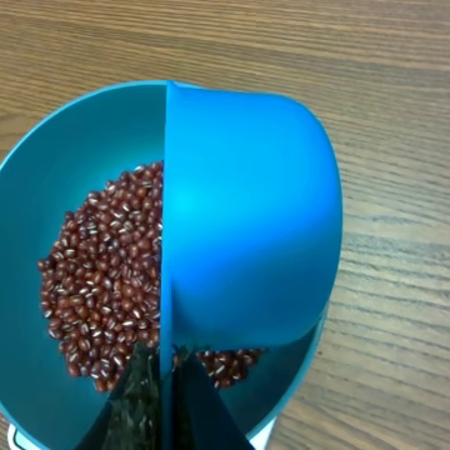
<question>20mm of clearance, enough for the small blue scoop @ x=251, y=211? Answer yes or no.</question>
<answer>No.</answer>
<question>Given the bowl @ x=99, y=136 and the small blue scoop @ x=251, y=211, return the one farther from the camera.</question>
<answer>The bowl.</answer>
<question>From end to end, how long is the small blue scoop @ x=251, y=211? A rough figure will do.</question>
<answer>71mm.</answer>
